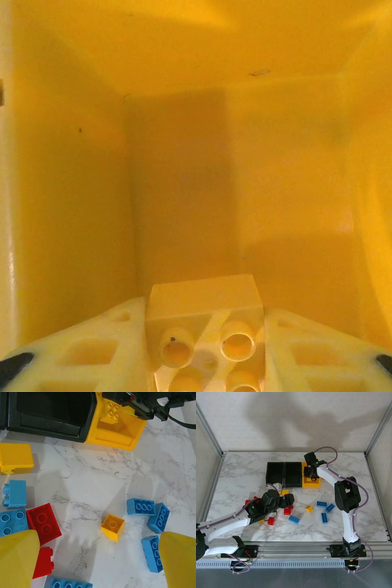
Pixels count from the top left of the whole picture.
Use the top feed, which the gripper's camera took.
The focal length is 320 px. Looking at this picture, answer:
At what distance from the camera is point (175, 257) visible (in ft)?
0.476

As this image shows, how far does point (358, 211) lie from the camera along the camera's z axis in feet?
0.438

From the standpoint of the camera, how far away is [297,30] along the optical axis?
4.24 inches

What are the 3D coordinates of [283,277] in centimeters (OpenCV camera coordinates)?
(3.8, 3.5, 13.7)

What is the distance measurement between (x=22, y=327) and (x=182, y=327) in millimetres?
38

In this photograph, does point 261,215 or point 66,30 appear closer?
point 66,30

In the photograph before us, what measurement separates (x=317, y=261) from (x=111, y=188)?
0.091 metres

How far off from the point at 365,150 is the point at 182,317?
0.096 meters

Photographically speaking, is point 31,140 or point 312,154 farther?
point 312,154

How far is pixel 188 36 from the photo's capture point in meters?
0.106

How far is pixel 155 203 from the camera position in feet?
0.487

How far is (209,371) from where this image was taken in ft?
0.260

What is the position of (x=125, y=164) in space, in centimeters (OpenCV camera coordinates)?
(-3.1, -1.4, 14.4)

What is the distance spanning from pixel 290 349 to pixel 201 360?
24 mm

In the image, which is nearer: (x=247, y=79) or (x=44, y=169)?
(x=44, y=169)

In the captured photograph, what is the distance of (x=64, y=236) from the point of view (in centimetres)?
9.4

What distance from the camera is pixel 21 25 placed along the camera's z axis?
8.3 centimetres
